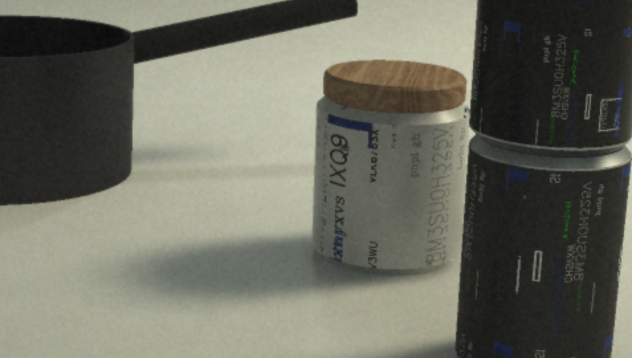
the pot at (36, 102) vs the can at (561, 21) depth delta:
28.0 centimetres
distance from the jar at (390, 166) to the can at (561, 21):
18.7 centimetres
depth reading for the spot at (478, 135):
56.2 centimetres
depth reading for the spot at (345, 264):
71.3 centimetres
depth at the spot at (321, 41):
144.9 centimetres
